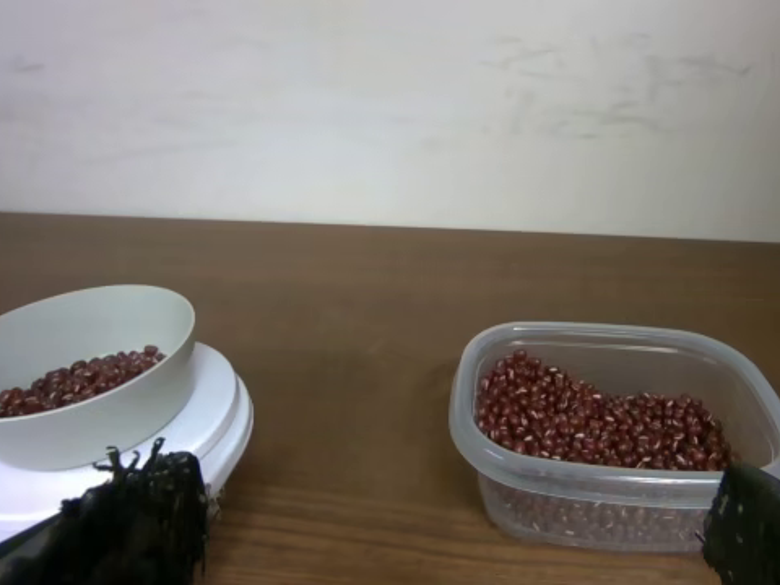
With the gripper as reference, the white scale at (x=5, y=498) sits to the left.
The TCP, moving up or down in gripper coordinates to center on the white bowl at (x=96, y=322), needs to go 8 cm down.
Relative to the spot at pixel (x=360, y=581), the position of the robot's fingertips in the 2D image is higher.
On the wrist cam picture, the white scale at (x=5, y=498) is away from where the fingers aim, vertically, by 12 cm down.
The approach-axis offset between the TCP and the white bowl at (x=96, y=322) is 21 cm.
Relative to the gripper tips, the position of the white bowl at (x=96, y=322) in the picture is higher.
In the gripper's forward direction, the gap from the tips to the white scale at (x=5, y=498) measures 11 cm.
